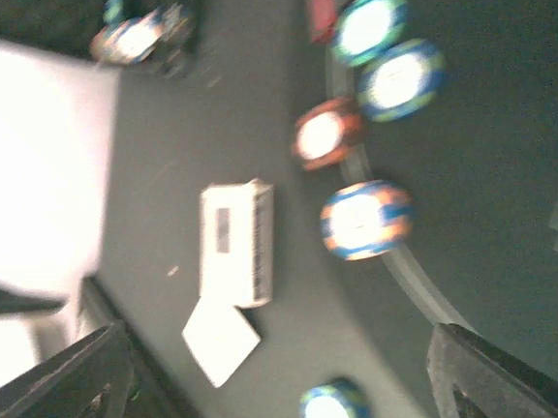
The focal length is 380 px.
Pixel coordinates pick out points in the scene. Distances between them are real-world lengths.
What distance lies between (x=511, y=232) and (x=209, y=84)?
28.7cm

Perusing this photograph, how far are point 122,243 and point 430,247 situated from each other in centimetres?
44.7

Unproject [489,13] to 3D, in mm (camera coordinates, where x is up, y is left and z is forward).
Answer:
(90, -97, 176)

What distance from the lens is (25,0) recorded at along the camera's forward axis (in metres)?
0.47

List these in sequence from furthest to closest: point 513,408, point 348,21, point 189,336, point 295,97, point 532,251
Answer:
point 189,336 → point 295,97 → point 348,21 → point 532,251 → point 513,408

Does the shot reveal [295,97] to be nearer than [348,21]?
No

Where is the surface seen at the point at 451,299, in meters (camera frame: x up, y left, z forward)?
(-0.044, -0.084, 0.186)

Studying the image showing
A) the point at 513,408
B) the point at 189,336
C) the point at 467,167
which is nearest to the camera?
the point at 513,408

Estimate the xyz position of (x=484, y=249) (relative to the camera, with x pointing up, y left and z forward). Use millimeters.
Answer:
(-18, -95, 175)

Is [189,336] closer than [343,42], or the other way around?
[343,42]

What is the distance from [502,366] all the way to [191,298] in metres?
0.34

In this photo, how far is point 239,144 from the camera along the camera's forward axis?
0.32 m

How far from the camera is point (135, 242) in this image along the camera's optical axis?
493 mm

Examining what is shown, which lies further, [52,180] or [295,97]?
[52,180]

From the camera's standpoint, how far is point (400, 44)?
207 millimetres

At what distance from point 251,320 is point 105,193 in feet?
1.51

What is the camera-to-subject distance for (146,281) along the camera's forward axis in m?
0.46

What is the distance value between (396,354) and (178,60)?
0.33 metres

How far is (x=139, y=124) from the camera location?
0.49 m

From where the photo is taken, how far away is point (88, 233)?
2.139ft

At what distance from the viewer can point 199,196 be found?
37.1 cm

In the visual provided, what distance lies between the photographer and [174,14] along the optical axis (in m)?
0.36

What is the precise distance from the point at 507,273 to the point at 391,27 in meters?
0.14
